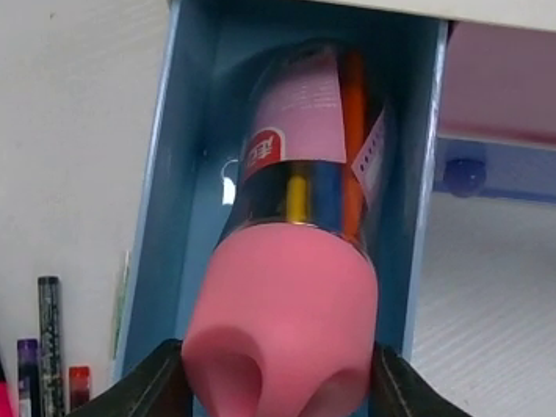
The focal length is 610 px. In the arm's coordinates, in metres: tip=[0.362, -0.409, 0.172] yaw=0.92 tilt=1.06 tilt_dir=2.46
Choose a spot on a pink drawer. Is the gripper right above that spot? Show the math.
Pink drawer: at (517, 85)
Going straight down, the gripper lands at: (287, 356)
Offset right in the picture ≈ 0.074 m
Offset up in the picture ≈ 0.086 m
Picture right, in the arm's axes = (cos(yaw), sin(yaw)) = (cos(0.92), sin(0.92)) = (0.606, 0.796)
Picture up, in the arm's axes = (-sin(yaw), cos(yaw)) = (-0.796, 0.606)
Move = offset right * picture right + offset up * picture up = 0.074 * (0.606, 0.796) + 0.086 * (-0.796, 0.606) = (-0.024, 0.111) m
New position = tip + move = (0.362, -0.409) + (-0.024, 0.111) = (0.338, -0.298) m
Distance to move = sqrt((-0.024)^2 + 0.111^2) = 0.114 m
Lined up (within 0.02 m)? 0.114 >= 0.02, so no
